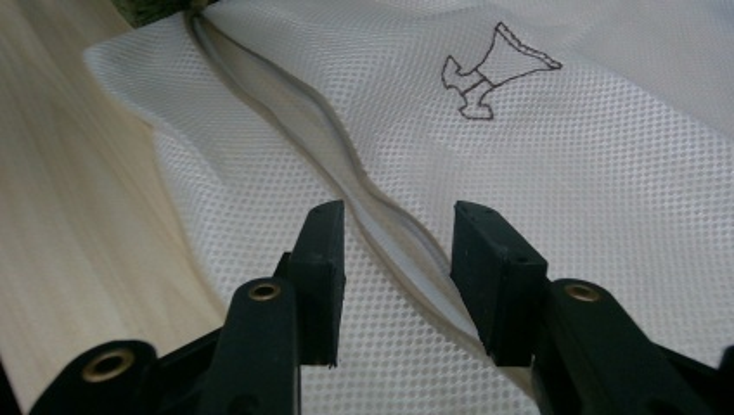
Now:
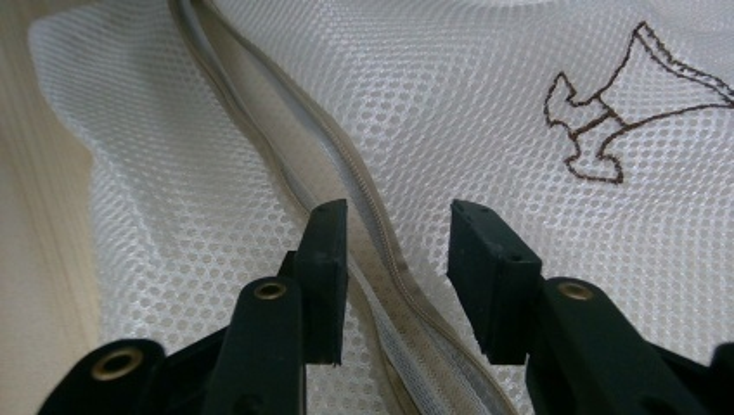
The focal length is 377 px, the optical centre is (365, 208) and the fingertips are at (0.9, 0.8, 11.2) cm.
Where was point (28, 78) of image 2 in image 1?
[87, 88]
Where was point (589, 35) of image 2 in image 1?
[465, 32]
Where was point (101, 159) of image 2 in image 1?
[165, 131]
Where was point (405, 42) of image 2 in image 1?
[352, 43]
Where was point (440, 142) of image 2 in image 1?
[379, 100]
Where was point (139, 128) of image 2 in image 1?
[183, 111]
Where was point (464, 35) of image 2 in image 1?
[387, 36]
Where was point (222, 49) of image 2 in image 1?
[228, 57]
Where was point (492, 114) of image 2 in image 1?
[408, 82]
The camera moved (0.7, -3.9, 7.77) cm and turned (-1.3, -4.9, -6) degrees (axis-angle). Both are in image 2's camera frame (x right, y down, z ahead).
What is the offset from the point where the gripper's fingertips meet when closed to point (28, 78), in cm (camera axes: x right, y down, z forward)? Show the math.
Same point in image 1: (87, 88)
Lens distortion: small
Without the rotation = (87, 88) rotated by (1.3, 4.9, 6) degrees = (145, 60)
Disparity in x = 145 − 28 = 117 px
Pixels from centre = 145 − 365 = -220 px
Depth = (focal length × move right − pixels from centre × move ahead) / disparity = (377 × 0.7 − (-220) × 7.77) / 117 = (263.9 − (-1709.4)) / 117 = 1973.3 / 117 = 16.9 cm
Right of the camera ≈ -15.3 cm
Down from the camera ≈ -5.9 cm
From the fingertips = (right, down, depth) − fingertips = (-15.3, -5.9, 16.9) − (0.9, 0.8, 11.2) = (-16.2, -6.7, 5.7) cm
Between the fingers? no
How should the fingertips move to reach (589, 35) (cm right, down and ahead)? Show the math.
Same point in image 1: (465, 32)
Lens distortion: small
Without the rotation = (465, 32) rotated by (1.3, 4.9, 6) degrees = (521, 30)
Disparity in x = 521 − 589 = -68 px
Pixels from centre = 521 − 365 = 156 px
Depth = (focal length × move right − pixels from centre × move ahead) / disparity = (377 × 0.7 − 156 × 7.77) / (-68) = (263.9 − 1212.12) / (-68) = -948.22 / (-68) = 13.9 cm
Right of the camera ≈ 8.4 cm
Down from the camera ≈ -6.5 cm
From the fingertips = (right, down, depth) − fingertips = (8.4, -6.5, 13.9) − (0.9, 0.8, 11.2) = (7.5, -7.3, 2.7) cm
Between the fingers? no
